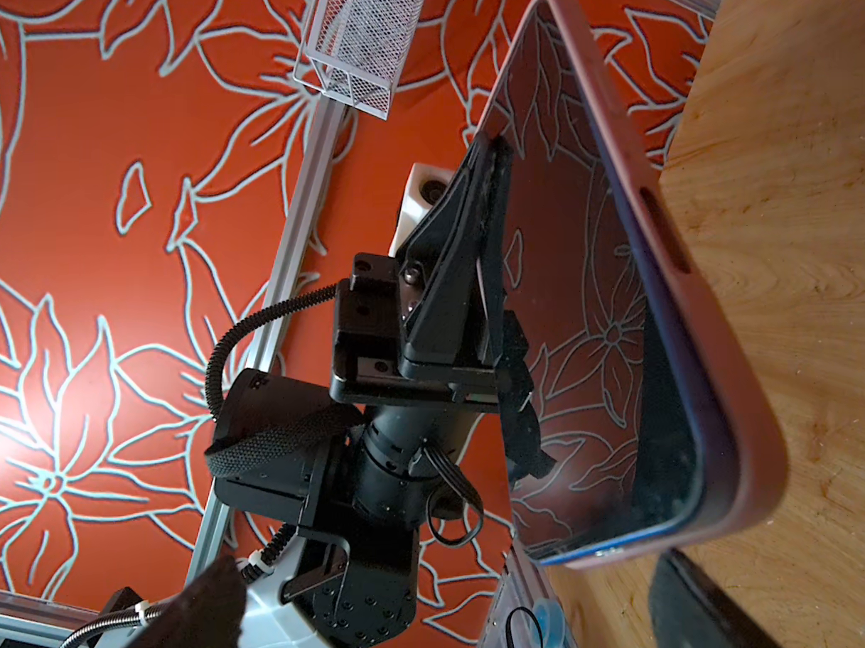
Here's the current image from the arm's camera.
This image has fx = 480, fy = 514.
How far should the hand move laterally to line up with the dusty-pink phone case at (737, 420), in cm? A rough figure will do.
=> It comes to 5 cm right.
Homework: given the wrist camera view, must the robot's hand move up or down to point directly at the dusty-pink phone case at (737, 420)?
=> Go up to aim at the dusty-pink phone case at (737, 420).
